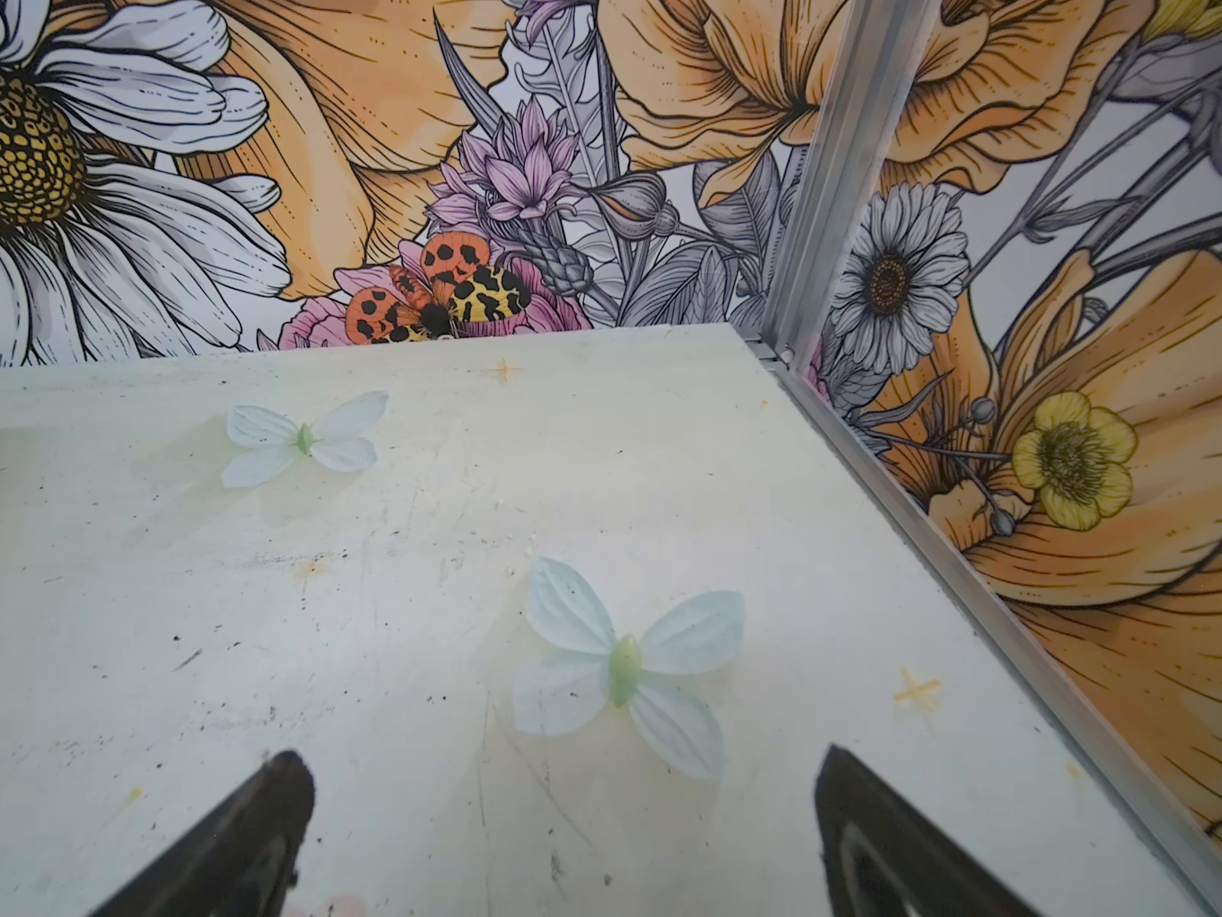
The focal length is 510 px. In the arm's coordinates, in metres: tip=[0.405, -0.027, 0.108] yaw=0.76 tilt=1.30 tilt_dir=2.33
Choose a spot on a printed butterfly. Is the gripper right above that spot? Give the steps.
Printed butterfly: pixel (266, 431)
Spot straight below the gripper: (555, 905)
Error right in the picture ≈ -0.190 m
Error up in the picture ≈ 0.234 m
Picture right, in the arm's axes = (cos(yaw), sin(yaw)) = (cos(0.76), sin(0.76)) = (0.725, 0.689)
Picture up, in the arm's axes = (-sin(yaw), cos(yaw)) = (-0.689, 0.725)
Move = error right · picture right + error up · picture up = -0.190 · (0.725, 0.689) + 0.234 · (-0.689, 0.725) = (-0.299, 0.039) m
Target = tip + move = (0.405, -0.027) + (-0.299, 0.039) = (0.106, 0.012) m
Length of the move = √((-0.299)² + 0.039²) = 0.302 m
Lined up (within 0.02 m)? 0.302 ≥ 0.02, so no
